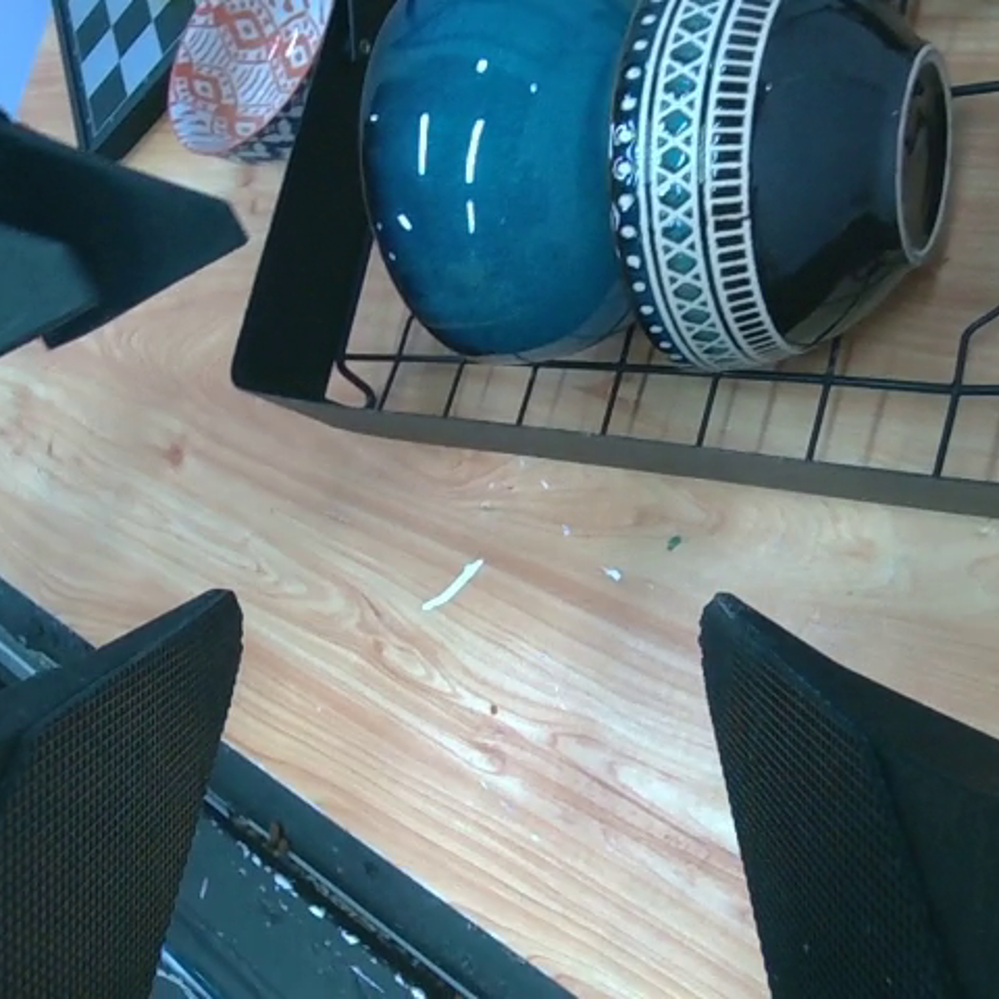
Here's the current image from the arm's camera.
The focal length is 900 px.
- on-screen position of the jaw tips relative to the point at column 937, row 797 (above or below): Above.
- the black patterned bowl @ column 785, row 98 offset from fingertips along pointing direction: 11.8 centimeters.
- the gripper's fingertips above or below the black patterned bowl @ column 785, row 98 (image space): Below.
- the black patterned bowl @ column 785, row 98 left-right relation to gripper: Right.
